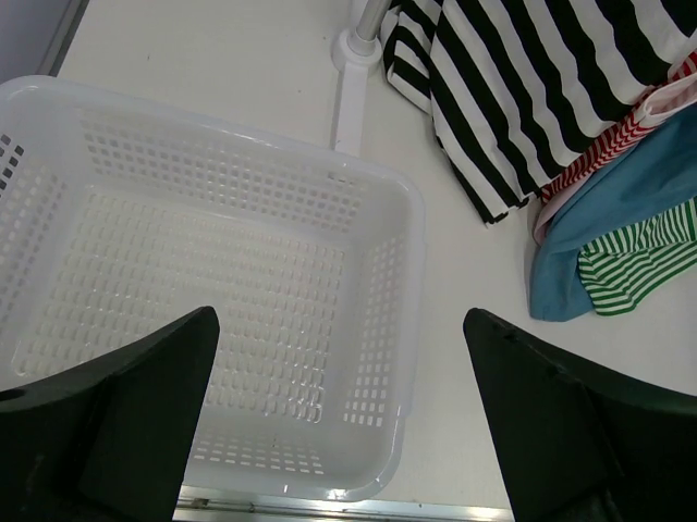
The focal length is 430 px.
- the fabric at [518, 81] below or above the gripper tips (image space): above
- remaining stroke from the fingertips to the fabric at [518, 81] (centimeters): 35.8
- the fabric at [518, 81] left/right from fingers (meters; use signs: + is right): +0.179
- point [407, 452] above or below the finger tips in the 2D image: below
